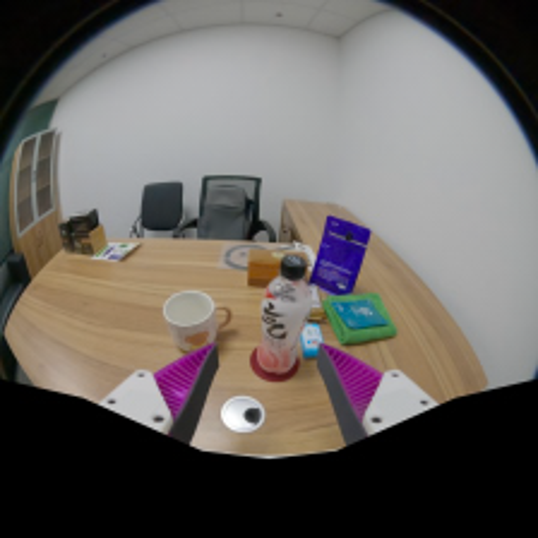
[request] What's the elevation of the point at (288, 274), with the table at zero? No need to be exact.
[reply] It's 205 mm up.
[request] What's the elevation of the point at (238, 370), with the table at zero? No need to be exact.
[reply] It's 0 mm up.
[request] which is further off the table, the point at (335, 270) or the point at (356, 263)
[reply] The point at (356, 263) is higher.
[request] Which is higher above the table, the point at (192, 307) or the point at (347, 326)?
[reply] It's the point at (192, 307).
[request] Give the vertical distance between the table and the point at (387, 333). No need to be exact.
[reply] It's 18 mm up.
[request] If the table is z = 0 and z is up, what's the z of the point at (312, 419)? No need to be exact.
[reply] Its height is 0 mm.
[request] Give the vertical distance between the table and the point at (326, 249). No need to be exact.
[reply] Its height is 108 mm.
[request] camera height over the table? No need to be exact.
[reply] The camera is at 333 mm.
